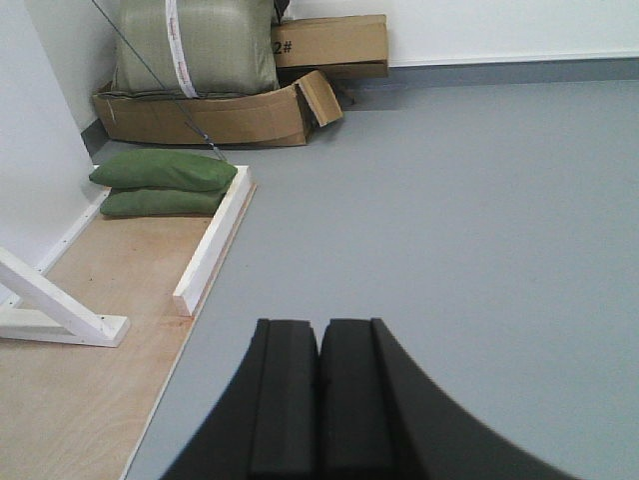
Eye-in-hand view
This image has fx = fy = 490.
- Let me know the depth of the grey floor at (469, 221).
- About 157.0 centimeters.
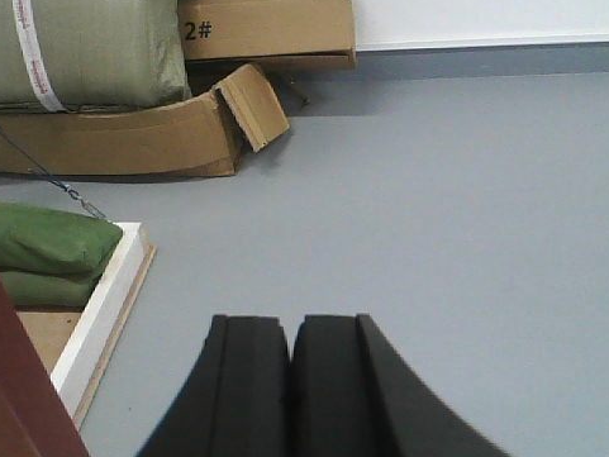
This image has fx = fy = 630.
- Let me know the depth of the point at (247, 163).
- About 182.4 centimeters.
